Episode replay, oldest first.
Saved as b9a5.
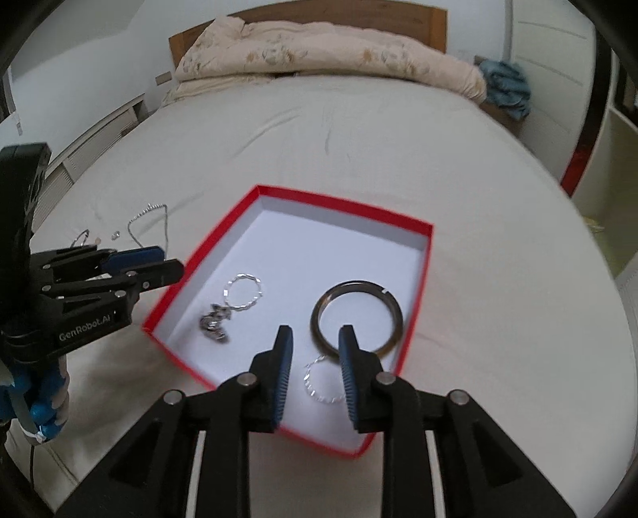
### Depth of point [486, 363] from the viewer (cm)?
It's 16.7cm away.

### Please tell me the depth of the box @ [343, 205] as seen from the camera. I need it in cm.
24.8cm or so.

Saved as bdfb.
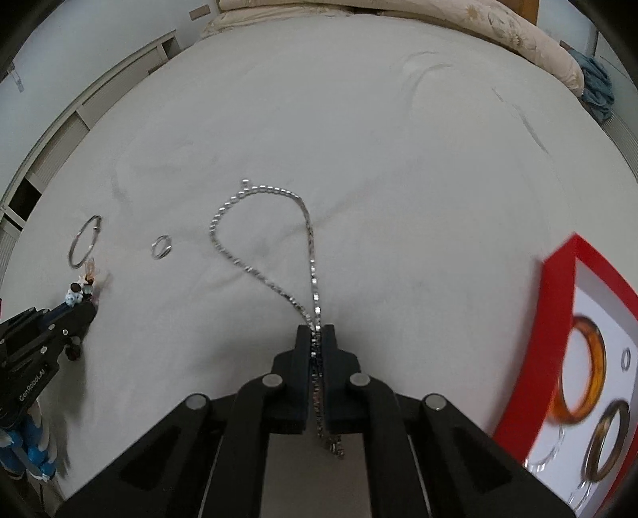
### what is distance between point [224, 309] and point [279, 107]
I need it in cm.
Looks like 21.5cm.

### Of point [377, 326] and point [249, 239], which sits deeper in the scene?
Point [249, 239], I'd say.

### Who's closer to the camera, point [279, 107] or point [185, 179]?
Going with point [185, 179].

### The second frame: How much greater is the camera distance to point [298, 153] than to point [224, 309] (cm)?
The gap is 5.2cm.

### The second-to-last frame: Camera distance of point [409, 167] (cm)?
The depth is 36.2cm.

